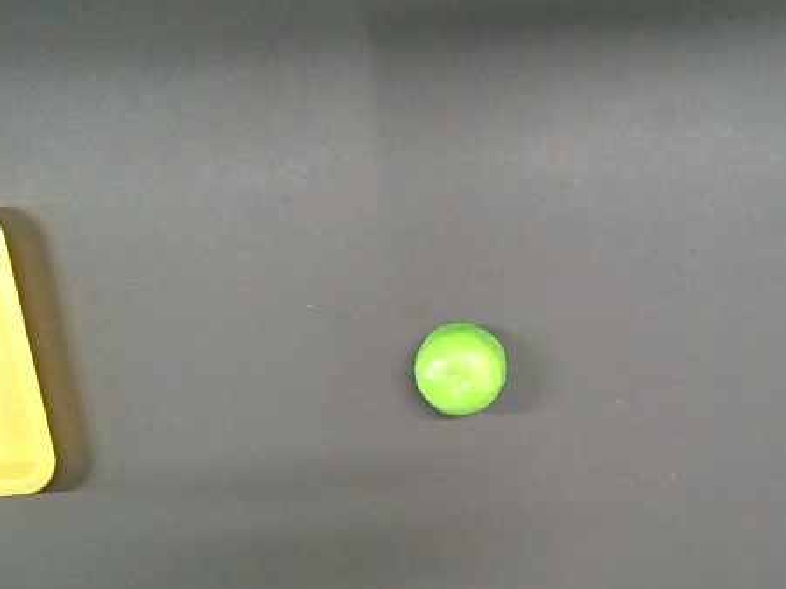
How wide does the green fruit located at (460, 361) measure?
7.5cm
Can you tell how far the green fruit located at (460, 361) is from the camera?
54.4cm
